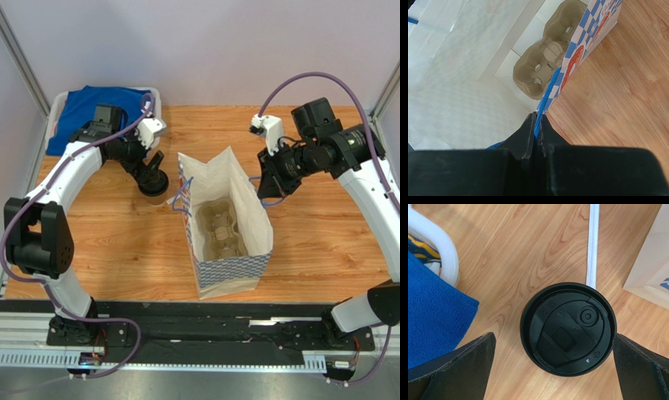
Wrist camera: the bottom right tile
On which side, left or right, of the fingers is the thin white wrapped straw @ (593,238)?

right

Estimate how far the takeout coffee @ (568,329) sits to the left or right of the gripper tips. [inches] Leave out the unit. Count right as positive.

+0.5

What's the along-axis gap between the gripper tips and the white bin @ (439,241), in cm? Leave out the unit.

7.3

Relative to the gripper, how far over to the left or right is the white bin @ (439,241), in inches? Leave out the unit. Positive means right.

-3.7

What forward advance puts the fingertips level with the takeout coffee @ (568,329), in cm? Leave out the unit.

2.4

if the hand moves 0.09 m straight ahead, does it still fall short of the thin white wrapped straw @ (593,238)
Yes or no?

Yes

